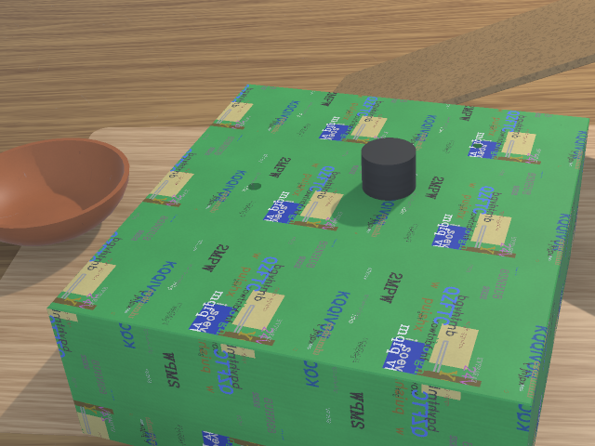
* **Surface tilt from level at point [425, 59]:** 25°
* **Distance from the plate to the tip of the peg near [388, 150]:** 1.8 cm
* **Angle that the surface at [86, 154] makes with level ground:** 65°
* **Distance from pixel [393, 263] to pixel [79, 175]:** 25.7 cm
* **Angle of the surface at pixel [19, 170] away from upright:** 32°
